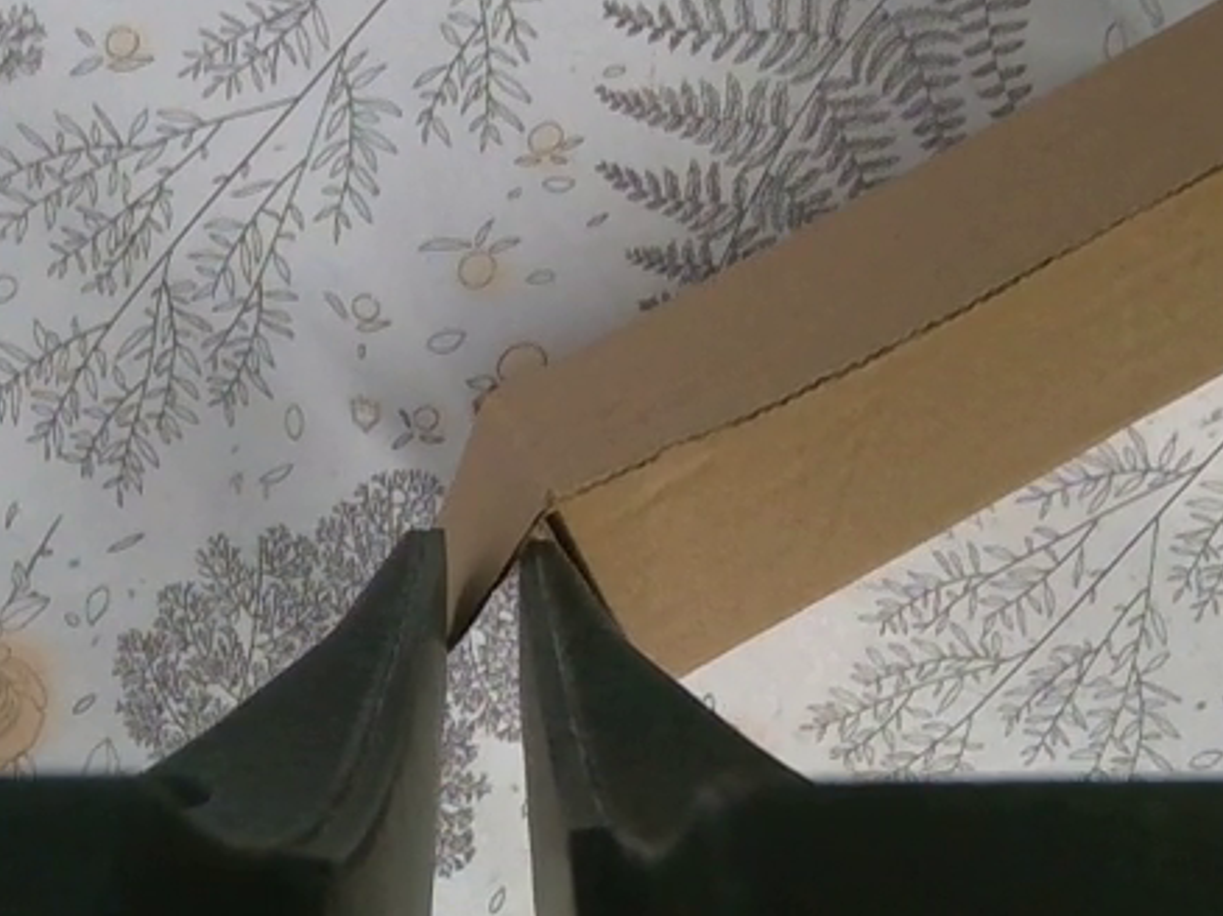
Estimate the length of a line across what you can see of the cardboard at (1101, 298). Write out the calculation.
Actual span ≈ 5.2 cm
Endpoints: (1004, 120), (1161, 407)
Apparent span = √((1161 − 1004)² + (407 − 120)²) = 327 px
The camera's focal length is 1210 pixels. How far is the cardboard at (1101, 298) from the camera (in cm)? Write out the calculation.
Distance from the camera = focal length × actual span / apparent span = 1210 × 5.2 / 327 = 19.2 cm
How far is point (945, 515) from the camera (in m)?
0.178
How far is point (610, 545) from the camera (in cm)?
17.4
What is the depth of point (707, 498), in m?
0.176
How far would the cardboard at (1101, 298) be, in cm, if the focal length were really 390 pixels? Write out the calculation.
Distance from the camera = focal length × actual span / apparent span = 390 × 5.2 / 327 = 6.2 cm
